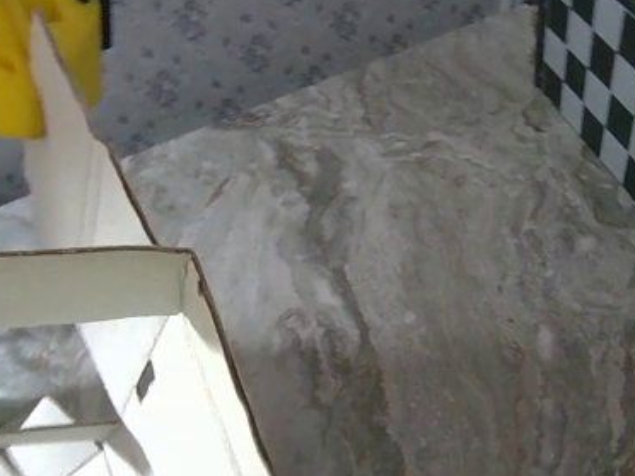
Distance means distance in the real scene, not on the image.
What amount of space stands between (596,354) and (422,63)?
428 mm

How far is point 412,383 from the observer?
0.519 meters

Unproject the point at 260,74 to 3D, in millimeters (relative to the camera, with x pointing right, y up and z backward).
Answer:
(-67, 198, -842)

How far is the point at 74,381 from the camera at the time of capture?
591mm

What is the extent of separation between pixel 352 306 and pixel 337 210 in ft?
0.391

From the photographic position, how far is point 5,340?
640 millimetres

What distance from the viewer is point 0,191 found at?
2.692ft

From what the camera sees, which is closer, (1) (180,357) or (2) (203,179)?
(1) (180,357)

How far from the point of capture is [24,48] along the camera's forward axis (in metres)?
0.193

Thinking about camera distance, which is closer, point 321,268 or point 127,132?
point 321,268

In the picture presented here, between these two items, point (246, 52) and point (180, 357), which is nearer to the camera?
point (180, 357)

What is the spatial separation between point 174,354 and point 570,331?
1.413ft

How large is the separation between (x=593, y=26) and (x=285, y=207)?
1.085 ft

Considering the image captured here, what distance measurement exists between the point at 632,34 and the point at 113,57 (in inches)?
20.89

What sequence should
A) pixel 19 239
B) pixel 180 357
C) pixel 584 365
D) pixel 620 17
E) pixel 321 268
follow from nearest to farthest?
1. pixel 180 357
2. pixel 584 365
3. pixel 620 17
4. pixel 321 268
5. pixel 19 239

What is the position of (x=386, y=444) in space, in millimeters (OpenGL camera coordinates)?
(52, -156, -489)

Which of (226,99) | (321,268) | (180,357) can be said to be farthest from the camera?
(226,99)

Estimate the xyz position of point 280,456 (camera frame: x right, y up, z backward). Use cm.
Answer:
(-2.8, -16.7, -50.2)

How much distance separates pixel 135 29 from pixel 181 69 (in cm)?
6.7

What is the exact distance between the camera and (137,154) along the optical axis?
79.1 cm

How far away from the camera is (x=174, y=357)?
163 mm

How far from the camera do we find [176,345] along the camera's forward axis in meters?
0.159

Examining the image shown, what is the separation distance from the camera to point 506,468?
0.457 meters
